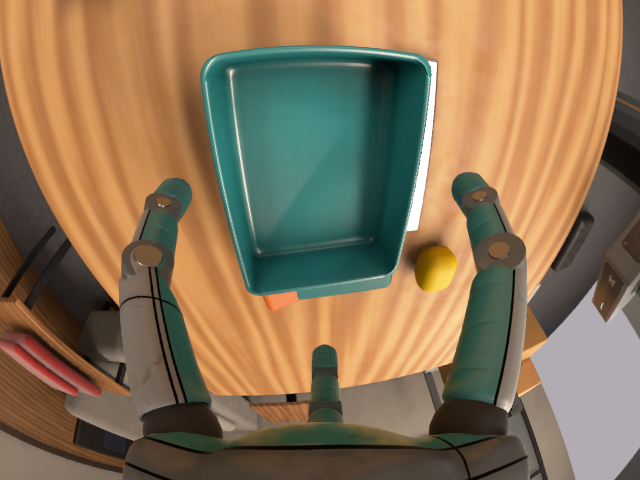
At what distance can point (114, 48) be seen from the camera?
12.6 cm

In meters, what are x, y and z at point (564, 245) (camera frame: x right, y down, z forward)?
(2.013, 0.045, 1.455)

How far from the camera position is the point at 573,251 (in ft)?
4.70

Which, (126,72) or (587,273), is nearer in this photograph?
(126,72)

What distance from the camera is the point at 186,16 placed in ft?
0.42

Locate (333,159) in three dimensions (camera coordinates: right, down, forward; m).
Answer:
(0.009, -0.054, 0.167)

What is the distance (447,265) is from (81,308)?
250.2 centimetres

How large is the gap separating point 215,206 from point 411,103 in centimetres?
20.1

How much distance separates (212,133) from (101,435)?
2.28m

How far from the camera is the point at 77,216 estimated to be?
22.1 centimetres

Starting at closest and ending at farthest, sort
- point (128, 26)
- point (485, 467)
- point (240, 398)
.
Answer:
point (485, 467) < point (128, 26) < point (240, 398)

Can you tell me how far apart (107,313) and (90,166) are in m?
1.56

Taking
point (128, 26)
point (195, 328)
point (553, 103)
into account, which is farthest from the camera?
point (195, 328)

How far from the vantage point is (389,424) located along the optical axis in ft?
7.61

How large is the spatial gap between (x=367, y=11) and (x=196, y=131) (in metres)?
0.17

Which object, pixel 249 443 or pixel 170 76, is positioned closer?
pixel 249 443

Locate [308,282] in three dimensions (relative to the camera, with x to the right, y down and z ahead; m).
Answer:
(-0.008, 0.030, 0.181)

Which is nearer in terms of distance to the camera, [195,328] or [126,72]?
[126,72]

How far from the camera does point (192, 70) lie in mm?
159

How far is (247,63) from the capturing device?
0.384 feet

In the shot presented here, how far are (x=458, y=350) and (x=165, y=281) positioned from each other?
0.273 feet

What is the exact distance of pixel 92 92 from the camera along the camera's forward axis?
0.14 meters

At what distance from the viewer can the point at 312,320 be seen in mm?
388
